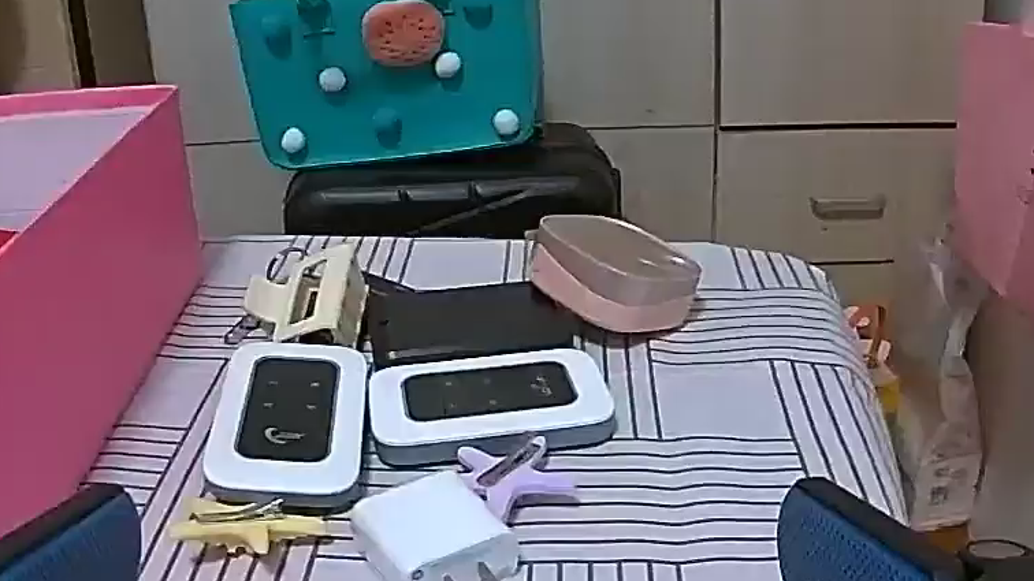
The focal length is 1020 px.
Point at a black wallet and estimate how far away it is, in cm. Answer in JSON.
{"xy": [467, 326], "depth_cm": 47.5}
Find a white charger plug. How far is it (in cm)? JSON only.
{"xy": [435, 544], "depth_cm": 32.7}
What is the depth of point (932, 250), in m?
1.200
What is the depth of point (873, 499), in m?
0.368
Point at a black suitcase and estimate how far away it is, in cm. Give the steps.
Position in the image: (454, 187)
Edge pixels: (285, 229), (612, 164)
Apparent size = √((612 - 285)² + (229 - 164)²) = 333 px
True size ≈ 36.2 cm
Depth = focal length · true size / apparent size = 1020 · 36.2 / 333 = 110.9 cm
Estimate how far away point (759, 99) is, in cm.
122.7
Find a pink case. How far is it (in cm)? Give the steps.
Position in the image: (610, 275)
Edge pixels: (531, 241), (691, 308)
Apparent size = √((691 - 531)² + (308 - 241)²) = 173 px
True size ≈ 8.5 cm
Depth = focal length · true size / apparent size = 1020 · 8.5 / 173 = 50.1 cm
